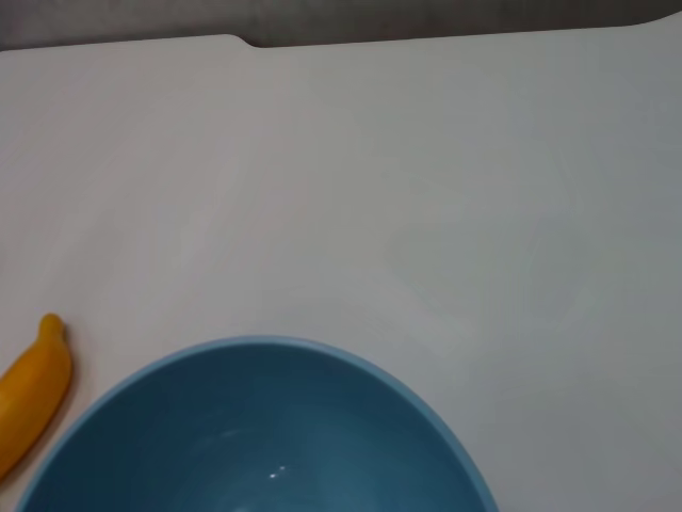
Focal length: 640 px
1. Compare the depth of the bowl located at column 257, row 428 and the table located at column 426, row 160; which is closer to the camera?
The bowl
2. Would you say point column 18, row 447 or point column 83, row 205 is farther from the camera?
Point column 83, row 205
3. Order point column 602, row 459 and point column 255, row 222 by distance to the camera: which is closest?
Point column 602, row 459
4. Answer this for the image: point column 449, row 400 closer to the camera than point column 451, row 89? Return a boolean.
True
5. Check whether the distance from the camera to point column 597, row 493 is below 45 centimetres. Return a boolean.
True
